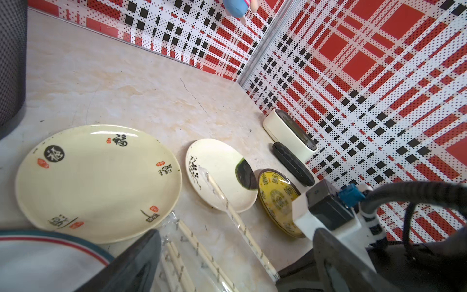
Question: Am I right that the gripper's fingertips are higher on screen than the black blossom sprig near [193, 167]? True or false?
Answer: False.

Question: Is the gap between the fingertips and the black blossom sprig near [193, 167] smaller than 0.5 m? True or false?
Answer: True.

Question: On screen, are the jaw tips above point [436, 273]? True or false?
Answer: True.

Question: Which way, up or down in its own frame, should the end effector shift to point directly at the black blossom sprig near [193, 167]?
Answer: Down.

